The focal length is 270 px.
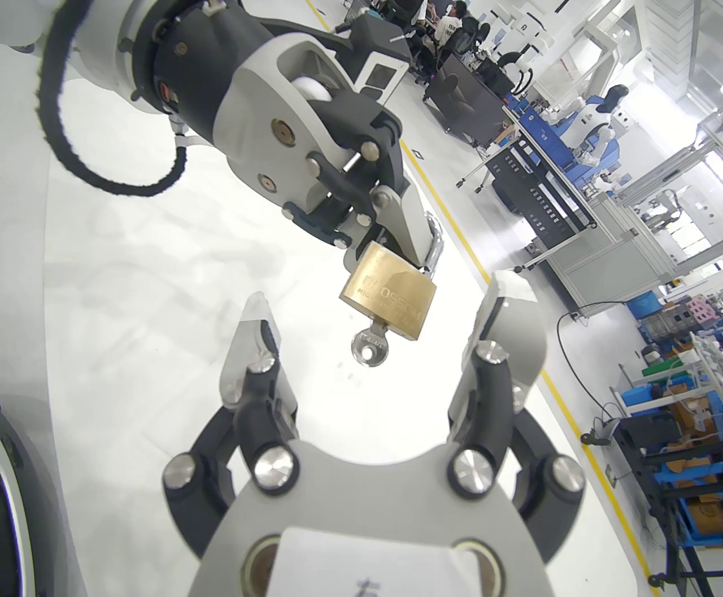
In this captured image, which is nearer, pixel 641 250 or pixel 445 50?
pixel 641 250

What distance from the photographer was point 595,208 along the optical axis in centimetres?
237.5

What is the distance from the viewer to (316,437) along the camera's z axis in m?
0.256

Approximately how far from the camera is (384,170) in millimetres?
120

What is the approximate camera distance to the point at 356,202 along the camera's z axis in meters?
0.126

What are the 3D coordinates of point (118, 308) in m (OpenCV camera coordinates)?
(-0.223, 0.022, 0.225)

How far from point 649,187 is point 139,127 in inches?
127.54

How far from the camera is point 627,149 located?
4.373 m

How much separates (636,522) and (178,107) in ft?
9.770

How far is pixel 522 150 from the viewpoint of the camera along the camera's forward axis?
2422mm

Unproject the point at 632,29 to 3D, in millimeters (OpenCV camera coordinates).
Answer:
(4606, -4425, 3964)

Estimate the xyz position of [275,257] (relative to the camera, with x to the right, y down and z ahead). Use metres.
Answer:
(-0.113, -0.034, 0.335)

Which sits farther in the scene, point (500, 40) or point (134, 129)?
point (500, 40)

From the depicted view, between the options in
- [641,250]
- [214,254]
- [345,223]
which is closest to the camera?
[345,223]

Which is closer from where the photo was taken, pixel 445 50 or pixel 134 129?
pixel 134 129

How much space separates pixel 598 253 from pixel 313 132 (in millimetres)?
3279

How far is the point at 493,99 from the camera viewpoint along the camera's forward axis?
128.93 inches

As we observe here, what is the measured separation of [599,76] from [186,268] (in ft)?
23.209

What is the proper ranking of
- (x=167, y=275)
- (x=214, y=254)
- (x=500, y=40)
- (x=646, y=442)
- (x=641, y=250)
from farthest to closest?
(x=500, y=40), (x=641, y=250), (x=646, y=442), (x=214, y=254), (x=167, y=275)

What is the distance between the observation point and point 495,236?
2.651m

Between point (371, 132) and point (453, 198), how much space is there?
268.0 centimetres

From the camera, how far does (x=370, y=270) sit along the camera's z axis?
132mm

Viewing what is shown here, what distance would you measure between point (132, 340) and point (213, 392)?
8.3 cm
